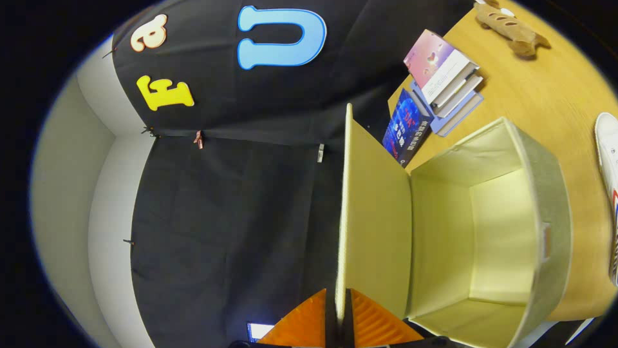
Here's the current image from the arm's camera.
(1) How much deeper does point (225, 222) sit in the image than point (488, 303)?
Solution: 77.8 cm
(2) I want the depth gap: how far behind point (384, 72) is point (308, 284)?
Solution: 16.7 cm
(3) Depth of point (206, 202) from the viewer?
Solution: 98.7 cm
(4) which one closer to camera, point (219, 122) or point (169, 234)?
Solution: point (169, 234)
